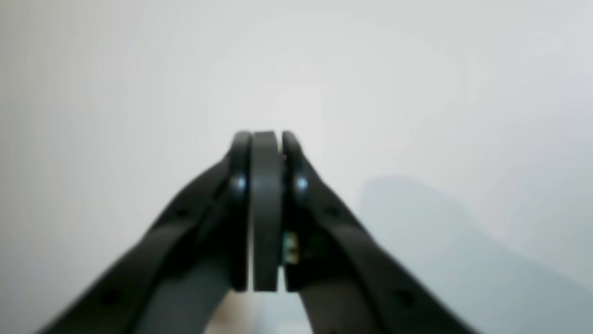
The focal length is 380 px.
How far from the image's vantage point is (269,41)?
21.0 centimetres

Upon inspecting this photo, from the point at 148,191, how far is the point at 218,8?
4.80 inches

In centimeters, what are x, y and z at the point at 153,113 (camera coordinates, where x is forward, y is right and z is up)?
(23.9, -9.3, 3.5)

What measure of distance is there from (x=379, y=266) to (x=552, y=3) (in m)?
0.15

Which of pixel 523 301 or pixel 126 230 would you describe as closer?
pixel 523 301

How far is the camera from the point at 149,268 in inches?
2.62

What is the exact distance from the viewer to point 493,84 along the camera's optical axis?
0.551 feet

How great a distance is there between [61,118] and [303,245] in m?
0.26

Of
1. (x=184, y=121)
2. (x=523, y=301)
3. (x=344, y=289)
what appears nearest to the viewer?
(x=344, y=289)

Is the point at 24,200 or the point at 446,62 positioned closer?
the point at 446,62

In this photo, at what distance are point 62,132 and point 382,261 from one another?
0.913 ft

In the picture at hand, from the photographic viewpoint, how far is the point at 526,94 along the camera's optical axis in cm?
16.3

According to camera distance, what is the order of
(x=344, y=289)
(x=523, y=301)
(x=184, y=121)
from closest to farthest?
(x=344, y=289) → (x=523, y=301) → (x=184, y=121)

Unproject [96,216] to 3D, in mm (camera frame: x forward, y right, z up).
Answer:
(253, -141, -35)

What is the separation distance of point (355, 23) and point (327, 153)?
6.6 centimetres

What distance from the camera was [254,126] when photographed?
0.692ft

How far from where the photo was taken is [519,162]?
0.16 m

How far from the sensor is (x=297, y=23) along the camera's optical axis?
0.20 m

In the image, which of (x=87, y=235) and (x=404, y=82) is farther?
(x=87, y=235)

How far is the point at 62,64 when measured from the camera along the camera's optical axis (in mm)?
273

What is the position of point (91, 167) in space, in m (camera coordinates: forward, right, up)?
(0.257, -0.146, -0.001)

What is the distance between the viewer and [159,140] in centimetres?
23.6

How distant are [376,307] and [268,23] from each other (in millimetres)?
183
